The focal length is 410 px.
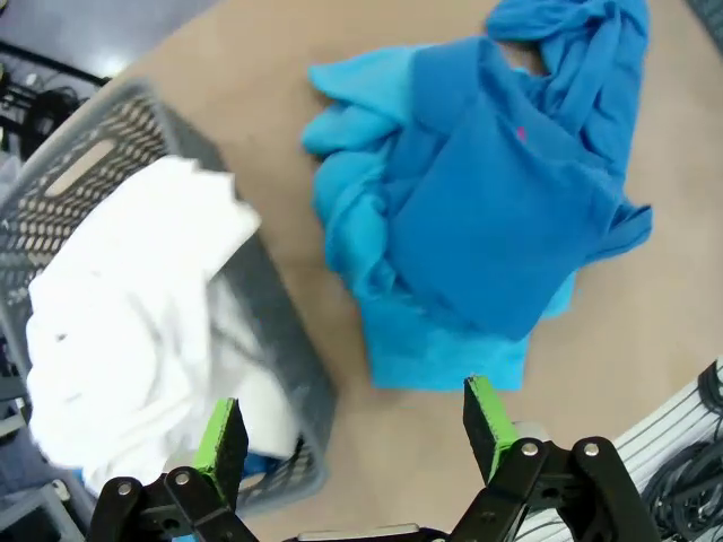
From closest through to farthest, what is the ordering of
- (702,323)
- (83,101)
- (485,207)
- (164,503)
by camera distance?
(164,503) < (485,207) < (702,323) < (83,101)

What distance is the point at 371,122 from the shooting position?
0.28 metres

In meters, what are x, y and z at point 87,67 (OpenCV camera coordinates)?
(-1.166, -0.880, 1.298)

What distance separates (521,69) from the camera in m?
0.32

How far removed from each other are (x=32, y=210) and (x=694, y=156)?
65.2 cm

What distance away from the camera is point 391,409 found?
0.35 m

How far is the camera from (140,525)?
0.260 ft

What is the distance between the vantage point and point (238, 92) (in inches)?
13.84

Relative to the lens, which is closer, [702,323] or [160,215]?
[160,215]

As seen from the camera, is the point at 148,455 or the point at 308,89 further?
the point at 308,89

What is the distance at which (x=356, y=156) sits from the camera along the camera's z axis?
0.948ft

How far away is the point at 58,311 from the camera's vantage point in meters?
0.23

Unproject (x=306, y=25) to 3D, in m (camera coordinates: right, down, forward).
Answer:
(-0.053, -0.241, 0.343)

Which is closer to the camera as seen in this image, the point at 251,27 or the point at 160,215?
the point at 160,215

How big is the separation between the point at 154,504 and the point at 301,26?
39.7 centimetres

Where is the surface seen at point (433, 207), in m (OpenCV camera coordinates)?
(0.043, -0.040, 0.242)

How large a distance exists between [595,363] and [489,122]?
0.25 metres

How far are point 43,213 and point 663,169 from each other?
600mm

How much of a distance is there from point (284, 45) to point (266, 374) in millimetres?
299

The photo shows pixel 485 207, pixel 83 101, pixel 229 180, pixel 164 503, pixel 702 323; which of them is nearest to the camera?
pixel 164 503

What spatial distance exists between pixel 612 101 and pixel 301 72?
0.29 meters

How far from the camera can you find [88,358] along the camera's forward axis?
202mm

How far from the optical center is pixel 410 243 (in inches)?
10.08
